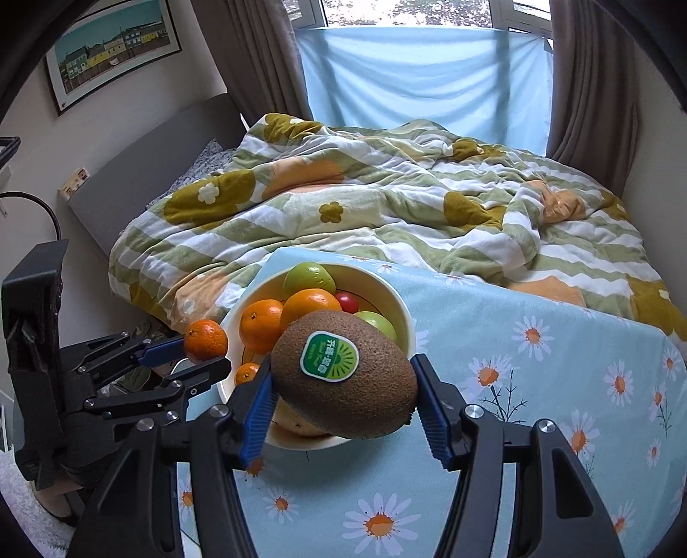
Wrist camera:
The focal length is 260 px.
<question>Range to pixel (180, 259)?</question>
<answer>68.5 cm</answer>
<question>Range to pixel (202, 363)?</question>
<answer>15.9 cm</answer>
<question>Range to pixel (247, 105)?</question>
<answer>115.9 cm</answer>
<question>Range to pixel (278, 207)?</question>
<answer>71.3 cm</answer>
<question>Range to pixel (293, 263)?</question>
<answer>36.7 cm</answer>
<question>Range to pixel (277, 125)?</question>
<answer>87.8 cm</answer>
